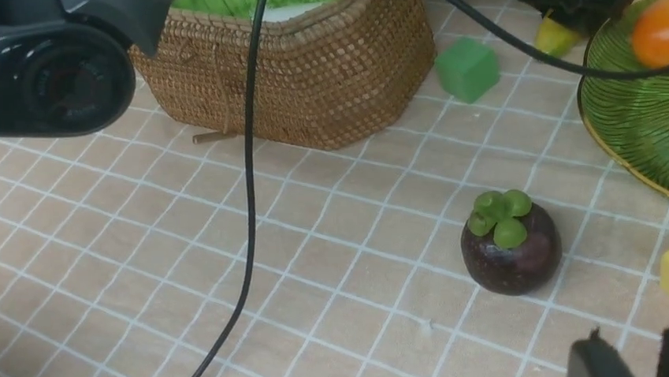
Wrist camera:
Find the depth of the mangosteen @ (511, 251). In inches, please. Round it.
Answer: Around 17 in
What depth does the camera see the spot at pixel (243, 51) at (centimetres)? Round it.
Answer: Around 55 cm
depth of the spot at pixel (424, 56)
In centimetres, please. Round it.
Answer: Around 62 cm
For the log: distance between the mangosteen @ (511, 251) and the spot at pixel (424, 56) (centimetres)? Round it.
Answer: Around 24 cm
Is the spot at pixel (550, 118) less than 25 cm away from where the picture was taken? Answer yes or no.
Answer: No
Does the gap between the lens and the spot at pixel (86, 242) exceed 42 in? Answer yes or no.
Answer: No
